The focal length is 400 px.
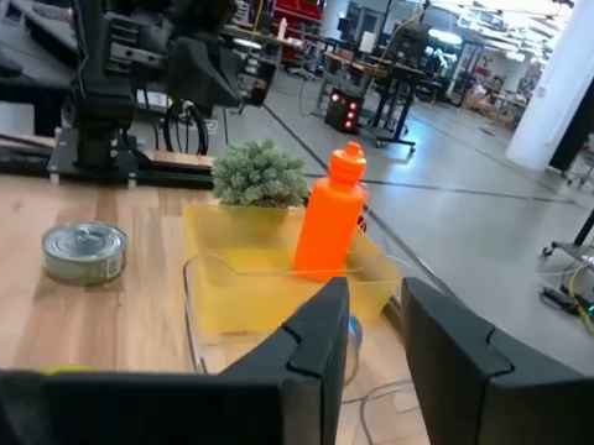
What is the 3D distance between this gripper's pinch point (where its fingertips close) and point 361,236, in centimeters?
47.7

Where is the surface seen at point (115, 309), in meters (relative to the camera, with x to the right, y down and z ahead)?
(-0.192, 0.093, 0.450)

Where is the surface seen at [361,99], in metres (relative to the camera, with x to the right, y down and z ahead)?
(0.807, -1.512, 4.905)

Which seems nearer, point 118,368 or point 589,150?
point 118,368

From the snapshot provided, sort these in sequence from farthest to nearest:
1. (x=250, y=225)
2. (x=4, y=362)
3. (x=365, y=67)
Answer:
(x=365, y=67)
(x=250, y=225)
(x=4, y=362)

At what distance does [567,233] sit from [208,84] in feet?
14.44

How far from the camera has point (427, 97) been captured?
6.27 metres

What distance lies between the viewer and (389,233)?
9.372 ft

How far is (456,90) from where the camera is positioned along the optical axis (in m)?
5.94

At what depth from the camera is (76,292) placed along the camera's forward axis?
46.0 cm

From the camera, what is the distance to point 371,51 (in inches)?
199.91

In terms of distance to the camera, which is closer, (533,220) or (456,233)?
(456,233)

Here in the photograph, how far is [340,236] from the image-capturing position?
548mm

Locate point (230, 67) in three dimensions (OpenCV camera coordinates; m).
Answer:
(-0.065, -0.156, 0.413)

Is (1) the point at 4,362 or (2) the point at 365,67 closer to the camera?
(1) the point at 4,362

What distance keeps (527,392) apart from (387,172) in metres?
4.21

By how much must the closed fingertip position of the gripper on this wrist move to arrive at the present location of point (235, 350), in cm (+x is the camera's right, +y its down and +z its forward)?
(-8.5, 11.6, 32.6)

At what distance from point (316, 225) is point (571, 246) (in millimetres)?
3312

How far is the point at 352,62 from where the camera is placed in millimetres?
5068

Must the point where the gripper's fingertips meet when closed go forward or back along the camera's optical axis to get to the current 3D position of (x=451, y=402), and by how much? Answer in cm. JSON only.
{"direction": "back", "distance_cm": 3.8}

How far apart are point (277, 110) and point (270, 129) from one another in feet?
3.04

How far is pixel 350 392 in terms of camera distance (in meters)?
0.41

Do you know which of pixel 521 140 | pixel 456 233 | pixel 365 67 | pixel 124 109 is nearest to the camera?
pixel 124 109

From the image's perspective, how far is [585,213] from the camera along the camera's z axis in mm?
4505

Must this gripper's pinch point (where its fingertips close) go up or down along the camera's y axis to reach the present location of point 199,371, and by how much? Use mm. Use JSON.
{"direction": "down", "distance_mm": 126}

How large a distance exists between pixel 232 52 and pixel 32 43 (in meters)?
0.94

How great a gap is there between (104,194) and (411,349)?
2.176ft
